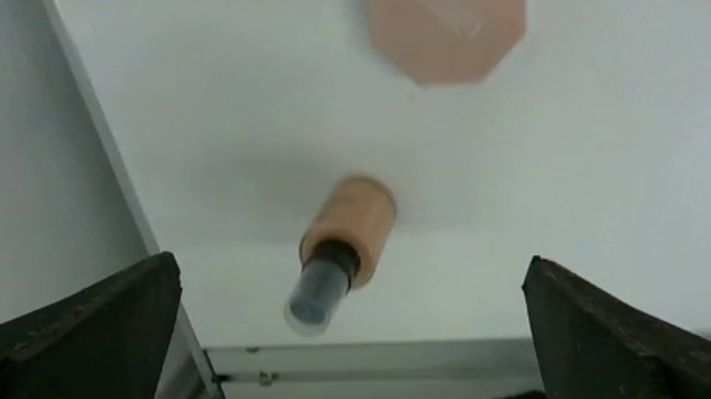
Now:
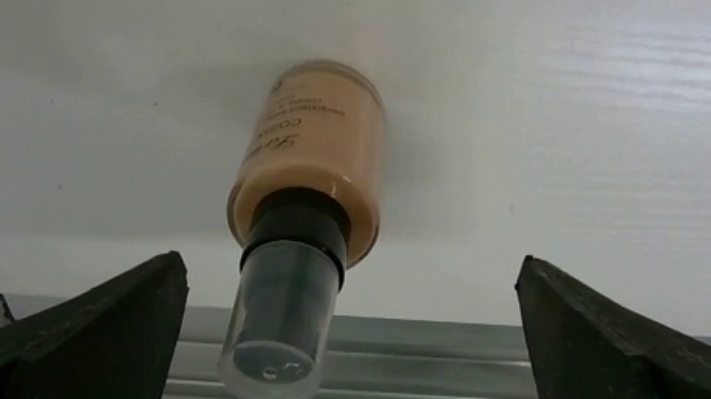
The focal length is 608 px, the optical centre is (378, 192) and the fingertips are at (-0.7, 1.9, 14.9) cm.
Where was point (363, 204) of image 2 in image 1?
[365, 244]
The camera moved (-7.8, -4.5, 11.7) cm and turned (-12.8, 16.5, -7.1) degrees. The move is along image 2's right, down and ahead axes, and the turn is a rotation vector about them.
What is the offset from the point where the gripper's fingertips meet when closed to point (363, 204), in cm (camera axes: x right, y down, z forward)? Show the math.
Same point in image 1: (365, 244)
Lens distortion: small
With the camera's turn undone = (365, 244) rotated by (12.8, -16.5, 7.1) degrees = (185, 93)
Parallax in x = 185 - 363 = -178 px
Pixels from centre = 185 - 378 = -193 px
Depth = (focal length × move right - pixels from centre × move ahead) / parallax = (608 × (-7.8) - (-193) × 11.7) / (-178) = (-4742.4 - (-2258.1)) / (-178) = -2484.3 / (-178) = 14.0 cm
Right of the camera = (x - centre x) × depth / focal length = (363 - 378) × 14.0 / 608 = -0.3 cm
Down from the camera = (y - centre y) × depth / focal length = (204 - 192) × 14.0 / 608 = 0.3 cm
From the fingertips = (right, down, depth) - fingertips = (-0.3, 0.3, 14.0) - (-0.7, 1.9, 14.9) = (0.4, -1.6, -0.9) cm
Would the fingertips close on that exact spot? maybe
